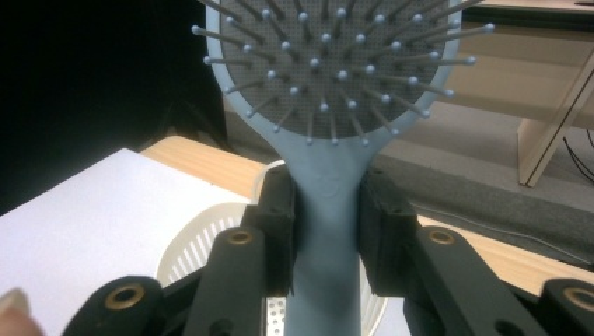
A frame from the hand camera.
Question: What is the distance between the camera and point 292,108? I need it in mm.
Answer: 83 mm.

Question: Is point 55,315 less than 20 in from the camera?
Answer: Yes.

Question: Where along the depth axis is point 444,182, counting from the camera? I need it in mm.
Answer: 1479 mm.

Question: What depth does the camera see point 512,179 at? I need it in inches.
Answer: 57.8 in.

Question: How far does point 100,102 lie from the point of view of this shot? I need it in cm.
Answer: 110.1 cm.

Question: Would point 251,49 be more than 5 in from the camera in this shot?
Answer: No.

